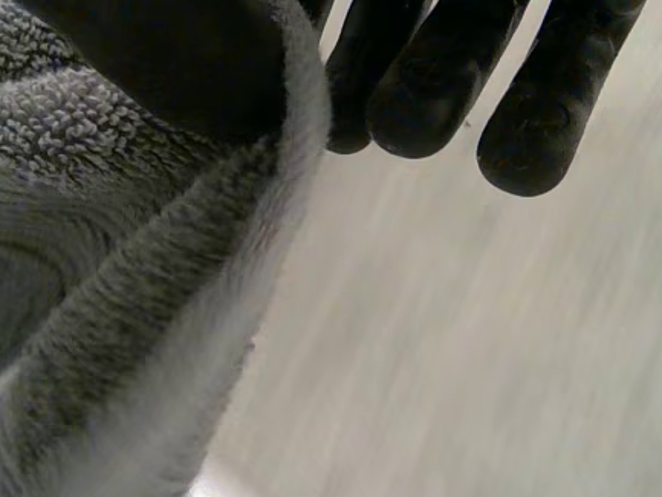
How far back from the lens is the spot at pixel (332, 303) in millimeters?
approx. 642 millimetres
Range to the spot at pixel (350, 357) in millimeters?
approx. 627 millimetres
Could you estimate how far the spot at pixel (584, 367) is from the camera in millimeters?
approx. 562 millimetres
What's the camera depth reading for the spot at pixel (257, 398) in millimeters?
approx. 649 millimetres
